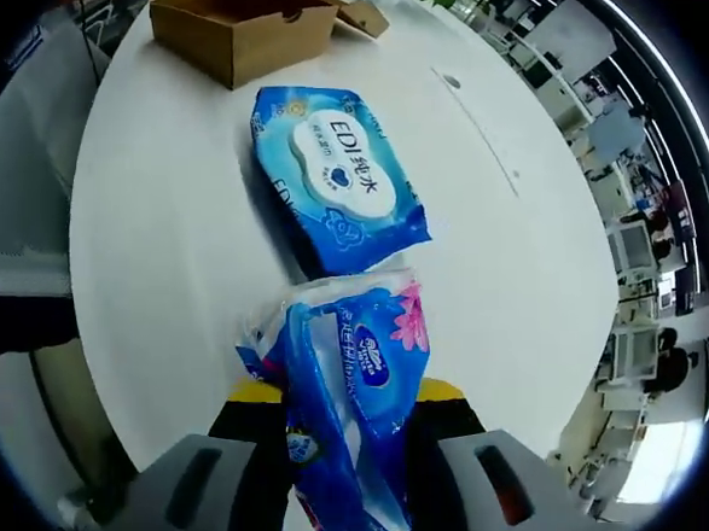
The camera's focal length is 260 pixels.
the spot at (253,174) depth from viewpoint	8 inches.
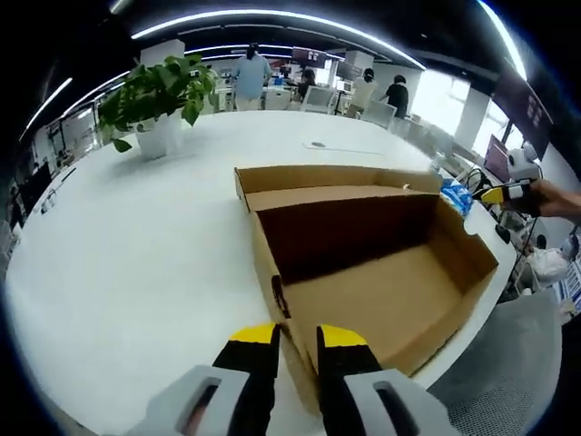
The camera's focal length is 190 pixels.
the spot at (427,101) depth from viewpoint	116 inches.
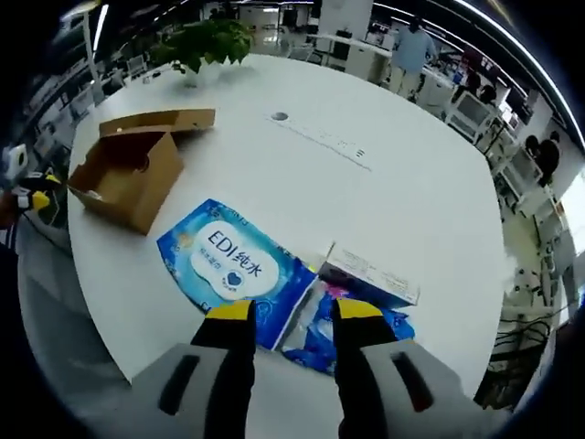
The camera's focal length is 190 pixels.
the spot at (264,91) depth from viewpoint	20 inches.
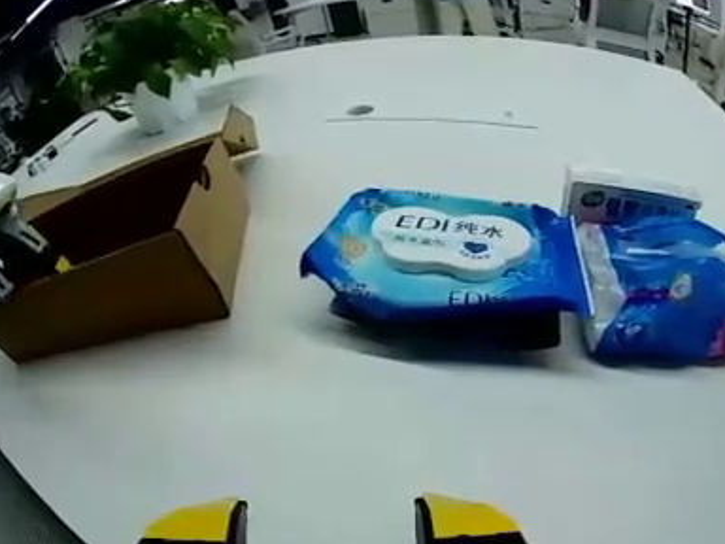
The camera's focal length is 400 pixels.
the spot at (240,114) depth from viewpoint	16 inches.
